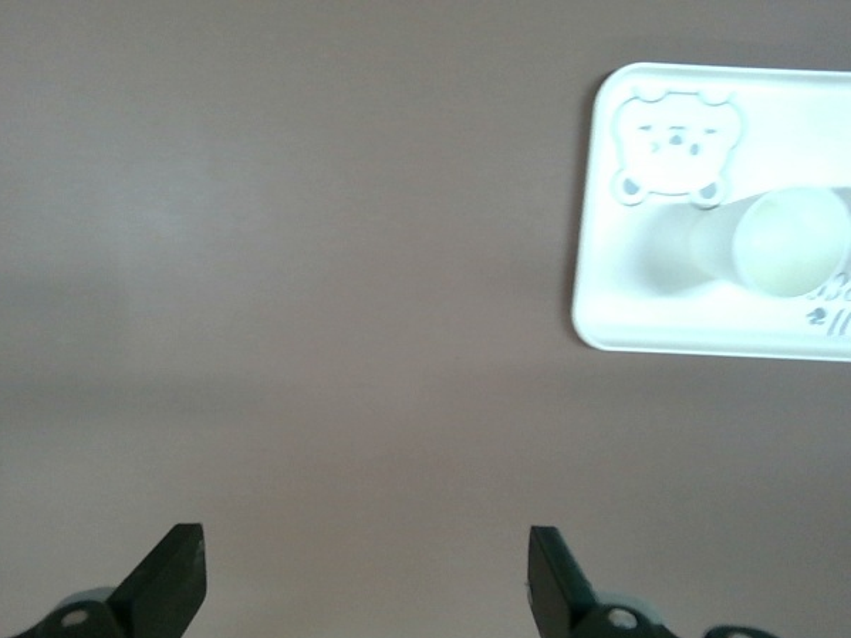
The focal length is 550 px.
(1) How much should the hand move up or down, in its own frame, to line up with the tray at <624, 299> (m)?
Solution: Shift 0.076m up.
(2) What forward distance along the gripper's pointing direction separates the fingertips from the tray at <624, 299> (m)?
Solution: Approximately 0.298m.
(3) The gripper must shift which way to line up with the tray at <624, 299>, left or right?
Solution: I'm going with right.
